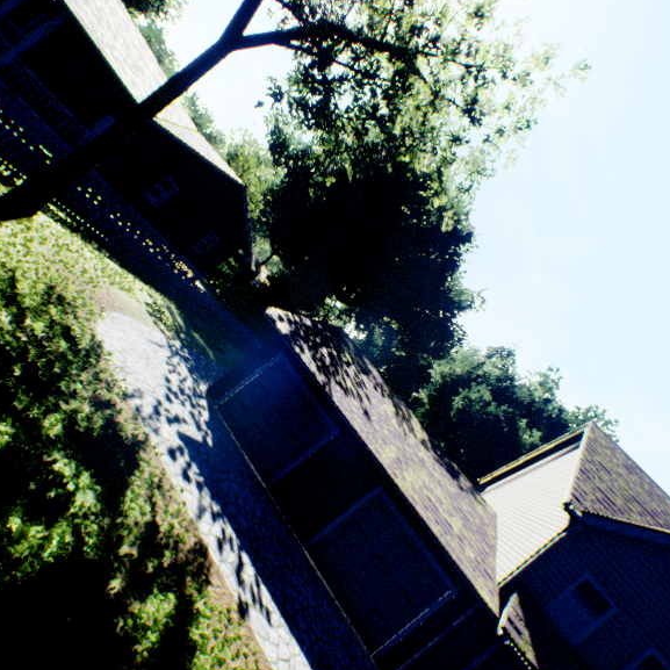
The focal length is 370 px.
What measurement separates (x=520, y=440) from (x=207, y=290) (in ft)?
112

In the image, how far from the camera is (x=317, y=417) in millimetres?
12316

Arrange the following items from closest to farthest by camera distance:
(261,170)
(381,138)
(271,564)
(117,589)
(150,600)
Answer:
(117,589) < (150,600) < (271,564) < (381,138) < (261,170)

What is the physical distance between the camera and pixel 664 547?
32.4ft

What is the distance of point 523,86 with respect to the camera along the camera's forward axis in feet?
42.9

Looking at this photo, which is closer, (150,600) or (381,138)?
(150,600)

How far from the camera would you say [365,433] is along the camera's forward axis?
35.9ft

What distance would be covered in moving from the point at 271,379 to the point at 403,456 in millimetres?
5168

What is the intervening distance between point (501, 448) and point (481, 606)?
3580cm

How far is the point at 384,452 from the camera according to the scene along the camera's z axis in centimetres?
1104

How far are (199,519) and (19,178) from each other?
37.0 ft

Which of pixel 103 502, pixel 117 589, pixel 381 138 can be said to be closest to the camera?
pixel 117 589

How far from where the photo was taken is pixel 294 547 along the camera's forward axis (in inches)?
413

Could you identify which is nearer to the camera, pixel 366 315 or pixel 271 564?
pixel 271 564

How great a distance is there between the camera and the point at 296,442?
1215cm

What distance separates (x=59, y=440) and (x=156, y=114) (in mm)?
9269

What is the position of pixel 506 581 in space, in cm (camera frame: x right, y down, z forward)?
(469, 674, 1000)

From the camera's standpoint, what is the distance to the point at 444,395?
4934 centimetres

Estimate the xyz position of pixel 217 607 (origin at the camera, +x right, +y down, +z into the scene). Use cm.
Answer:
(-192, 449, 589)

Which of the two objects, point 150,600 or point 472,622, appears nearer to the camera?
point 150,600

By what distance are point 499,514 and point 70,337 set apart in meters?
15.8

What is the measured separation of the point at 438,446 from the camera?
52.4 feet

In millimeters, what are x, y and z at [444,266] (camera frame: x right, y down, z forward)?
(11605, -7196, 40078)
